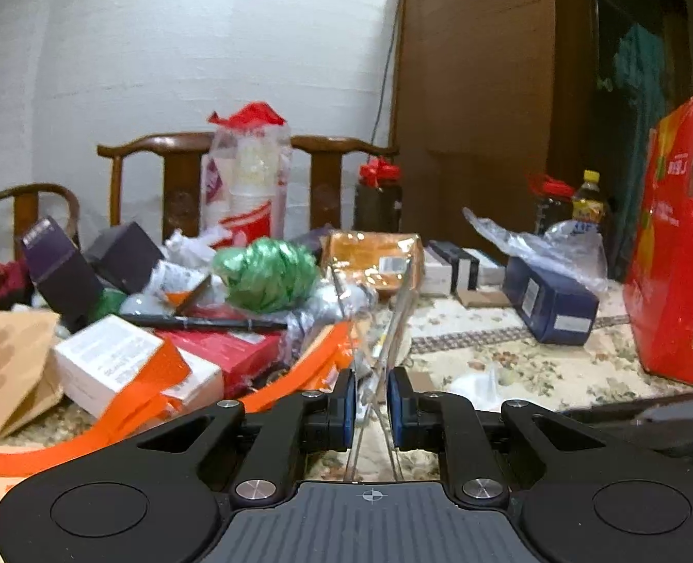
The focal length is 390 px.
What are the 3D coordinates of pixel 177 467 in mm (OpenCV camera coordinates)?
(-33, 36, 64)

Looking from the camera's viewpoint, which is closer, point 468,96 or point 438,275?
point 438,275

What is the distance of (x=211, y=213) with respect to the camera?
0.523m

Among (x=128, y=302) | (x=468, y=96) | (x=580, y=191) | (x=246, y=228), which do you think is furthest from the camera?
(x=468, y=96)

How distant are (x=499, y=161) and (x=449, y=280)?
59.0 cm

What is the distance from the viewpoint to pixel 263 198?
47.2cm

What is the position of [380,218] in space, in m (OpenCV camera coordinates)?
(0.046, -0.086, 0.522)

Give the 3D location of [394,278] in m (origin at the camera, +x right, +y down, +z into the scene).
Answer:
(0.056, -0.004, 0.447)

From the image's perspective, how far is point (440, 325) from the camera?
422 millimetres

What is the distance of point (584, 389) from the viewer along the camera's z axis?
0.979ft

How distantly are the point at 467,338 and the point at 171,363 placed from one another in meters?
0.304

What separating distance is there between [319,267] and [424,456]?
293 mm

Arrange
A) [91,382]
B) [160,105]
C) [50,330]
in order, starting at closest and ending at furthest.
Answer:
[91,382], [50,330], [160,105]

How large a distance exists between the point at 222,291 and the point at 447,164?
1.017 metres

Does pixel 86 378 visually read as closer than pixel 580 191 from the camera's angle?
Yes

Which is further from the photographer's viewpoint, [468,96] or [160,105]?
[160,105]

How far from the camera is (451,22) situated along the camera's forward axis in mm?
1022

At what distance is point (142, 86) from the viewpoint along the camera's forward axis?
109.2cm

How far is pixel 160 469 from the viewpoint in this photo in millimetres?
62

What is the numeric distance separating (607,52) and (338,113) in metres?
0.982

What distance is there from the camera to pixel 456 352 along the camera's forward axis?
36.7 centimetres

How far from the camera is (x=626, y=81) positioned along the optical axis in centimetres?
79.9

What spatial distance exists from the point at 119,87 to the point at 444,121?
114.4 cm
